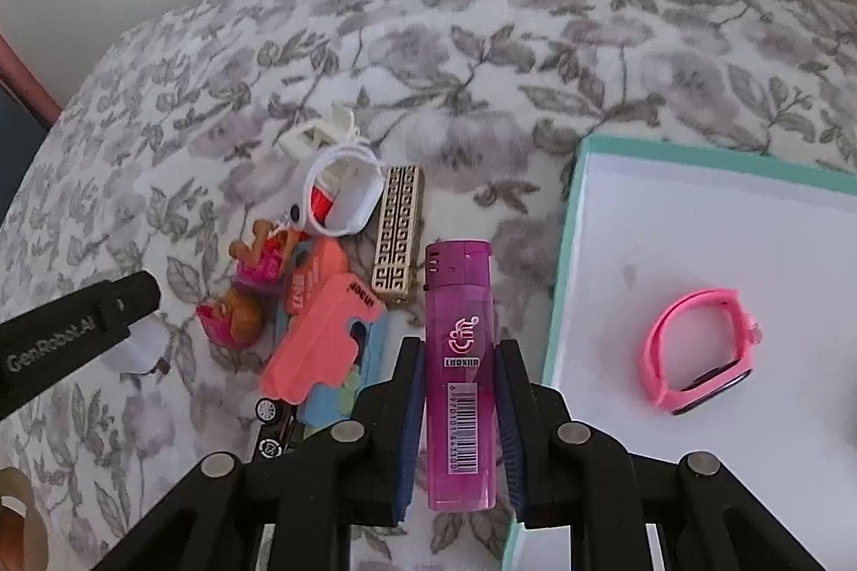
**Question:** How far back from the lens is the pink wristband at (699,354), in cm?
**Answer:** 18.2 cm, roughly.

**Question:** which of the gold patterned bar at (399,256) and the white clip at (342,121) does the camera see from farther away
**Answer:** The white clip is more distant.

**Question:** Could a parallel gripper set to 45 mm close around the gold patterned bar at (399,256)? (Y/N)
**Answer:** Y

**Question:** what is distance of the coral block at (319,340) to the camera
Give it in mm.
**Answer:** I'd estimate 181 mm.

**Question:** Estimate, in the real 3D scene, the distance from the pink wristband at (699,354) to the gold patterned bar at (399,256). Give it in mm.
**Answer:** Looks like 164 mm.

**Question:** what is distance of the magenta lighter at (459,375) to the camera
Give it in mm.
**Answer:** It's about 116 mm away.

